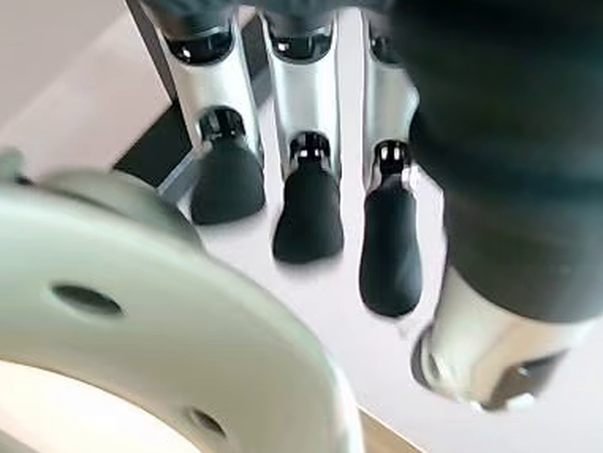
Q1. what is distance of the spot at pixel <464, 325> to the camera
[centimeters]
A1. 7.0 cm

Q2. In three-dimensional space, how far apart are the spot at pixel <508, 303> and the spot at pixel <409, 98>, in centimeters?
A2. 7.3 cm

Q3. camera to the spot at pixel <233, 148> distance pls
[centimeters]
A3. 14.7 cm

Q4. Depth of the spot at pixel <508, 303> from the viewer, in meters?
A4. 0.065 m

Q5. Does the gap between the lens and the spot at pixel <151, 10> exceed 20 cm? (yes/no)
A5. no

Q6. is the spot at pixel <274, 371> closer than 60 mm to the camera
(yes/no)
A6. no

